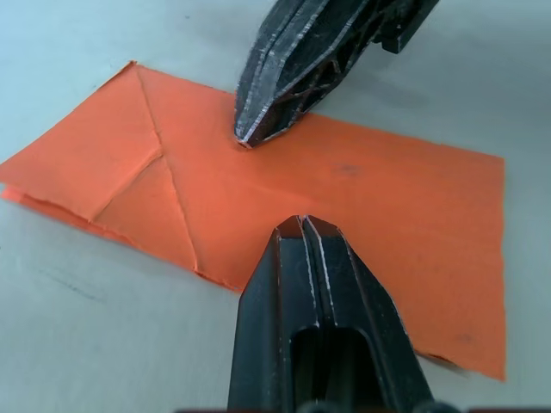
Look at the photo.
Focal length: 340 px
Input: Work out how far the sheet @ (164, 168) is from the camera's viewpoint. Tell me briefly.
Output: About 109 mm.
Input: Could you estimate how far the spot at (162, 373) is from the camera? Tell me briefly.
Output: 82 mm, roughly.
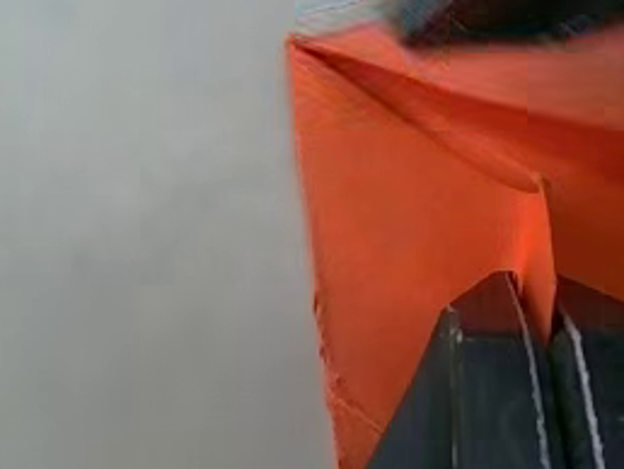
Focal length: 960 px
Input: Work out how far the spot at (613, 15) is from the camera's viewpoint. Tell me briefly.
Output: About 92 mm.
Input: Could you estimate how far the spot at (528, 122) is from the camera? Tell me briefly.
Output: 117 mm, roughly.
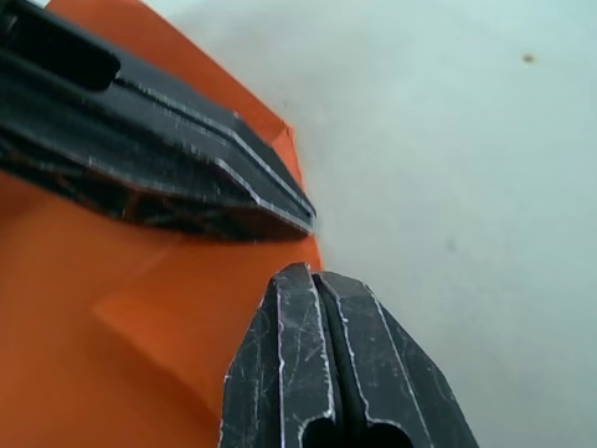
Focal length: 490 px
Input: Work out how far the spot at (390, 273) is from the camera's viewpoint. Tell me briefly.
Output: About 107 mm.
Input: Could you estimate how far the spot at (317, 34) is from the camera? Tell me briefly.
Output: 157 mm, roughly.
